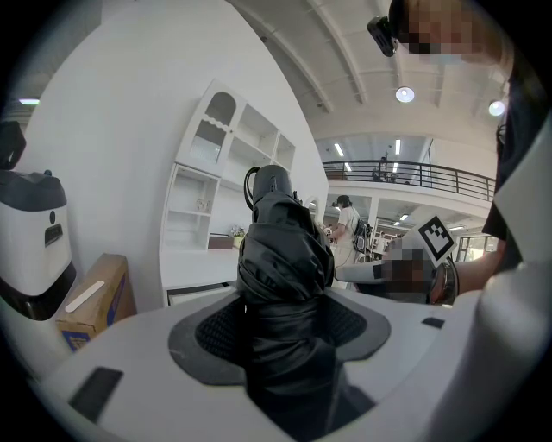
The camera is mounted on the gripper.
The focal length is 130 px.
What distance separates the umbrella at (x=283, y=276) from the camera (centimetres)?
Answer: Around 8.2 centimetres.
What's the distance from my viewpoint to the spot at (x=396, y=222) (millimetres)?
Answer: Around 3777 millimetres.
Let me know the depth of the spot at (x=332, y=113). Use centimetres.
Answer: Around 424.9 centimetres.
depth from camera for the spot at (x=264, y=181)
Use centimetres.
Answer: Around 11.9 centimetres.
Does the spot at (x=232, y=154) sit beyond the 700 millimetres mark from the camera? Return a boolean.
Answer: True
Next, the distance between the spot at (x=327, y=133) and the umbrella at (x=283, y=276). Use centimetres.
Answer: Around 597.3 centimetres.
